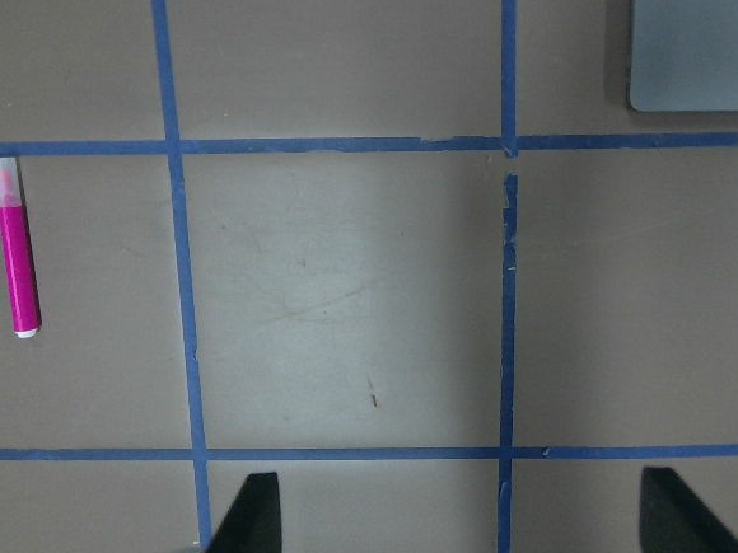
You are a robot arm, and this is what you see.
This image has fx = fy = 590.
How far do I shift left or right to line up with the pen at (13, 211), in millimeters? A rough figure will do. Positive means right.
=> -302
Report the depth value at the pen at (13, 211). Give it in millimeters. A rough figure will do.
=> 425
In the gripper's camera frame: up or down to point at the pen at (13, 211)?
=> up
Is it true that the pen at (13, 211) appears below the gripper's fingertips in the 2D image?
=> no
